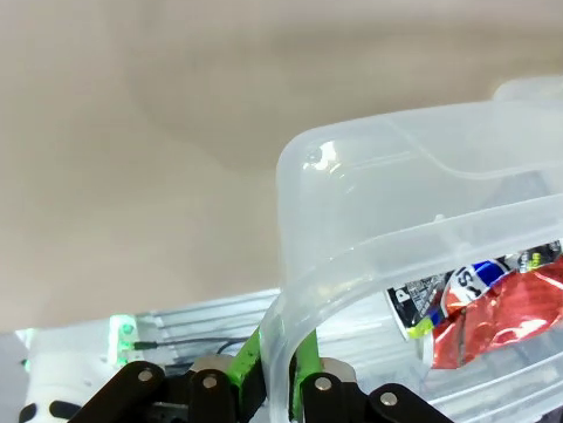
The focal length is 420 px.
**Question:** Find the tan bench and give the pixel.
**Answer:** (x=97, y=121)

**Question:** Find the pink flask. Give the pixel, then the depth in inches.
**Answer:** No pink flask in this image.

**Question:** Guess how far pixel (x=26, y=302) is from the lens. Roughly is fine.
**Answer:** 14in.

